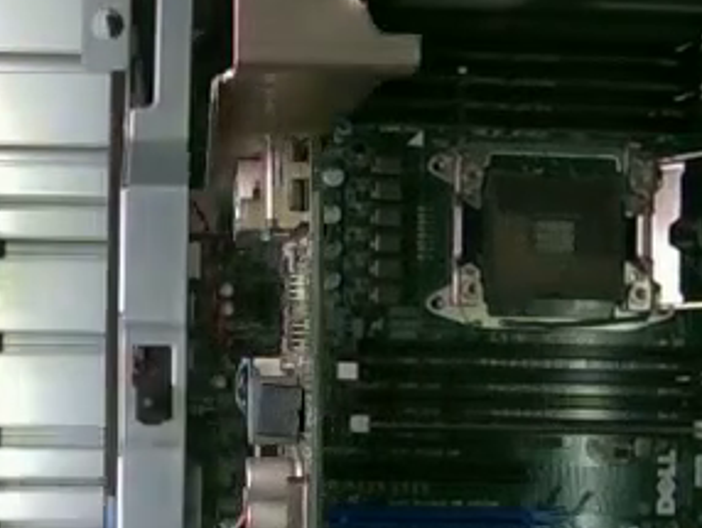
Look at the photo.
What depth does the camera see the spot at (597,325) at? Measure in centimetres.
I'd say 41.0 cm.
What depth does the camera see the spot at (573,372) at? Measure in centimetres.
I'd say 40.6 cm.
What depth does the camera see the spot at (89,266) at? Measure in centimetres.
I'd say 39.9 cm.
What depth does the camera see the spot at (45,403) at? Measure in centimetres.
I'd say 38.8 cm.
What depth does the camera see the spot at (94,445) at? Measure in centimetres.
I'd say 38.9 cm.
What depth does the camera see the spot at (30,141) at? Measure in centimetres.
I'd say 40.3 cm.
Compute the depth of the spot at (175,229) in camera coordinates. Measure in centimetres.
Roughly 24.1 cm.
